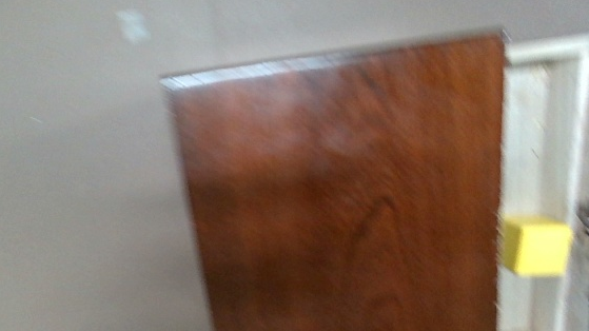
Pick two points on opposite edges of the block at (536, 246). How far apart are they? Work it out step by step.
Real size ≈ 5.9 cm
Edge pixels: (536, 216), (536, 275)
Size in pixels = 275 - 216 = 59 px
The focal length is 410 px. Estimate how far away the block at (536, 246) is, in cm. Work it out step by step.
Distance from the camera = focal length × real size / size in pixels = 410 × 5.9 / 59 = 41.0 cm
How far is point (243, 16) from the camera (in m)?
0.479
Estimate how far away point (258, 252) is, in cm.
33.8
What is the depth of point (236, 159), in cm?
31.6
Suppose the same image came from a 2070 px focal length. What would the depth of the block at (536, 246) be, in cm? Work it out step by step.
Distance from the camera = focal length × real size / size in pixels = 2070 × 5.9 / 59 = 207.0 cm
